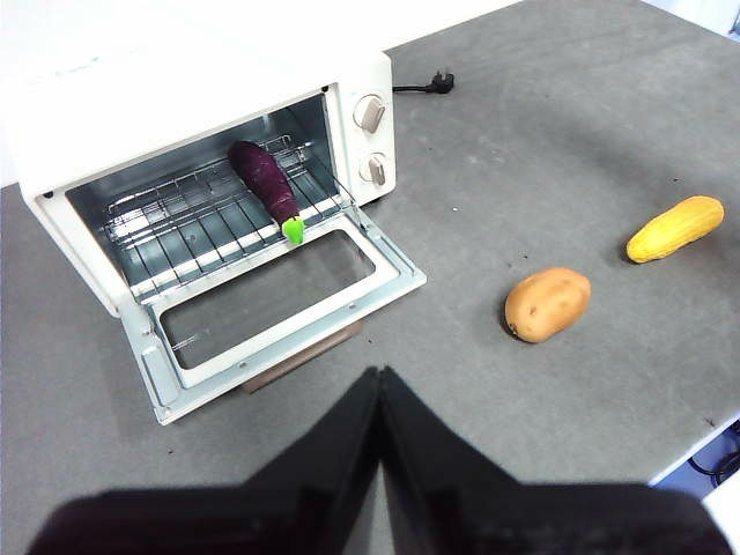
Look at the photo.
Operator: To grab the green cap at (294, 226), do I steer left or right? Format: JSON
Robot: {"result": "left"}
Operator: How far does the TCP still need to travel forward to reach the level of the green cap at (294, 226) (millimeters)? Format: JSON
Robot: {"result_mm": 413}
